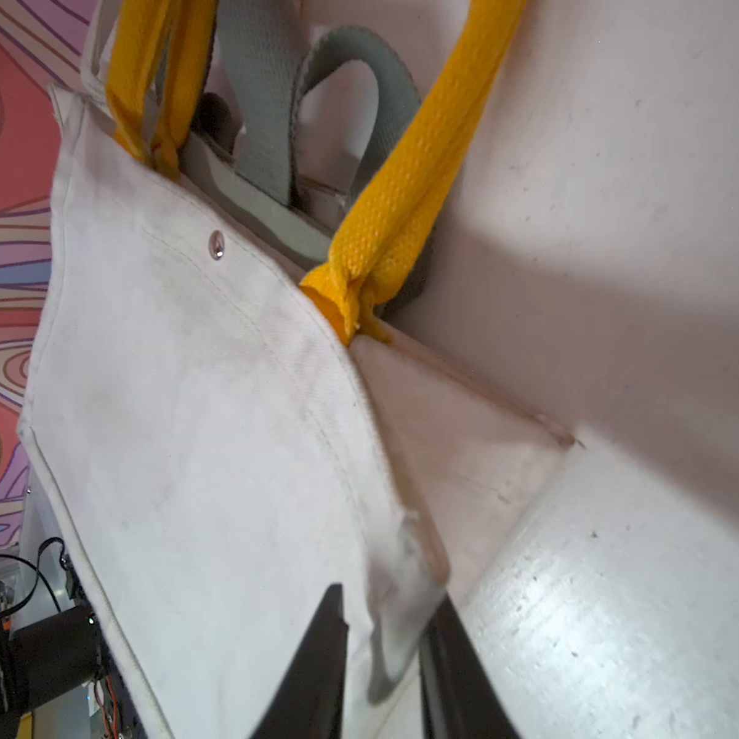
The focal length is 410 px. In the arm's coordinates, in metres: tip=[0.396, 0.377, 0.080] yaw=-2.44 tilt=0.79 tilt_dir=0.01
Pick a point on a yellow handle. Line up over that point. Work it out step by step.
Yellow handle: at (146, 37)
Going straight down, the gripper lands at: (497, 529)
Offset right in the picture ≈ -0.130 m
Offset up in the picture ≈ 0.181 m
Picture right, in the arm's axes = (cos(yaw), sin(yaw)) = (cos(-2.44), sin(-2.44)) = (-0.764, -0.645)
Picture up, in the arm's axes = (-sin(yaw), cos(yaw)) = (0.645, -0.764)
Move = offset right × picture right + offset up × picture up = -0.130 × (-0.764, -0.645) + 0.181 × (0.645, -0.764) = (0.216, -0.054) m
Goal = tip + move = (0.396, 0.377) + (0.216, -0.054) = (0.612, 0.323) m
Length of the move = √(0.216² + (-0.054)²) = 0.223 m
Already lined up (within 0.02 m)? 0.223 ≥ 0.02, so no
